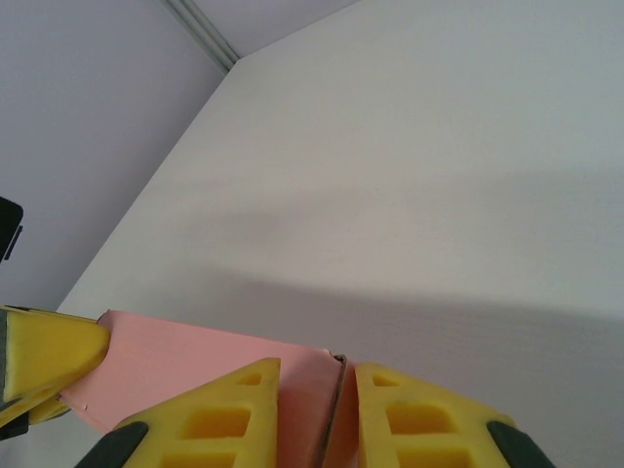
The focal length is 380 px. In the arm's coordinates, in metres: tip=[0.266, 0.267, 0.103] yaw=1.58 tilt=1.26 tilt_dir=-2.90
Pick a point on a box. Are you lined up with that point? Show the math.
Box: pixel (185, 366)
Going straight down, the gripper lands at: (317, 378)
Error right in the picture ≈ -0.039 m
Error up in the picture ≈ 0.008 m
Picture right, in the arm's axes = (cos(yaw), sin(yaw)) = (cos(1.58), sin(1.58)) = (-0.009, 1.000)
Picture up, in the arm's axes = (-sin(yaw), cos(yaw)) = (-1.000, -0.009)
Move = error right × picture right + error up × picture up = -0.039 × (-0.009, 1.000) + 0.008 × (-1.000, -0.009) = (-0.008, -0.039) m
Target = tip + move = (0.266, 0.267) + (-0.008, -0.039) = (0.258, 0.228) m
Length of the move = √((-0.008)² + (-0.039)²) = 0.040 m
Lined up (within 0.02 m)? 0.040 ≥ 0.02, so no
